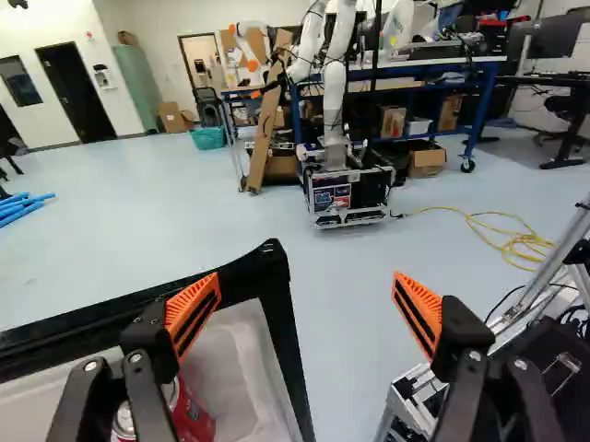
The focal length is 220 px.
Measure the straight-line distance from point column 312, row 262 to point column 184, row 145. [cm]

~416.1 centimeters

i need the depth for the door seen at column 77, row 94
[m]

~4.527 meters

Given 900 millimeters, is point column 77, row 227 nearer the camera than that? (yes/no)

No

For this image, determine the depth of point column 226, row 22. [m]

~4.682 meters

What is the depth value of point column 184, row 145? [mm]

~4248 millimeters

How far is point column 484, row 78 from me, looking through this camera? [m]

~1.912 meters

